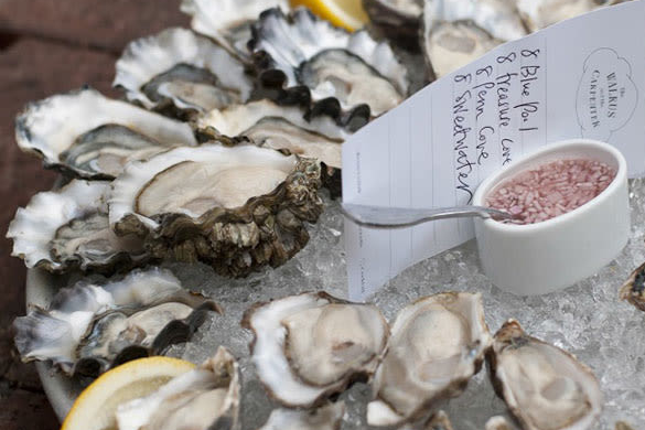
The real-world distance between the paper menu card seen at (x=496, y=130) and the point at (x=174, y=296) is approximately 0.143 m.
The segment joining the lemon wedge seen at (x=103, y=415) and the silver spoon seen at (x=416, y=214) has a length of 0.139 m.
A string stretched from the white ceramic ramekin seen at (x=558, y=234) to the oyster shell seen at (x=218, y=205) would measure 0.132 m.
